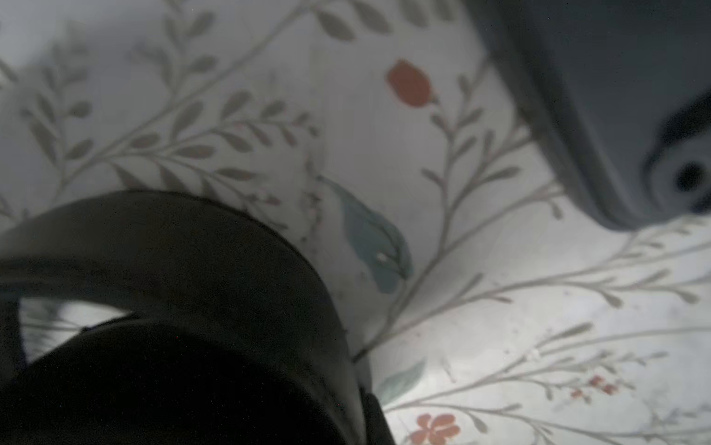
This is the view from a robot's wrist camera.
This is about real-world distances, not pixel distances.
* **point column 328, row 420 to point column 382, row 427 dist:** 0.7 inches
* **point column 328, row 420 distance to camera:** 2.4 inches
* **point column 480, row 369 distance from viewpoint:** 3.6 inches
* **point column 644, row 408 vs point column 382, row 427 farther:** point column 644, row 408
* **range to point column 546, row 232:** 3.0 inches
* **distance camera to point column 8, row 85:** 2.4 inches
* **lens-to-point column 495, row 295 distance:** 3.2 inches
